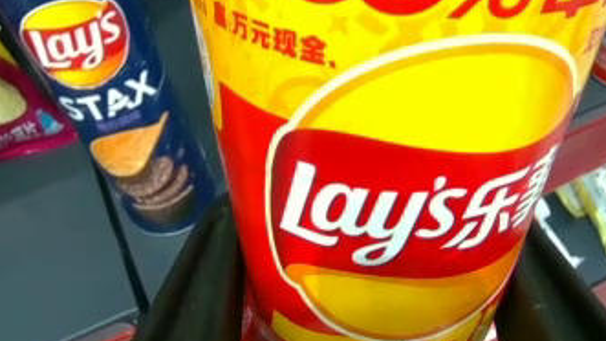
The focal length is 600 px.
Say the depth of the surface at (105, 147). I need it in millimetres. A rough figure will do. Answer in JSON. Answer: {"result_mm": 334}
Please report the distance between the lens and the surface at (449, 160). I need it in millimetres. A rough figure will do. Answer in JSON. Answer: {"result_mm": 69}
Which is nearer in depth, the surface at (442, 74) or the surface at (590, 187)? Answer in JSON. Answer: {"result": "surface at (442, 74)"}
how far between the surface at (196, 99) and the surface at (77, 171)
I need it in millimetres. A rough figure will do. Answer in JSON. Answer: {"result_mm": 102}
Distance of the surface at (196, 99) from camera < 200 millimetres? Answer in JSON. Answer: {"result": false}
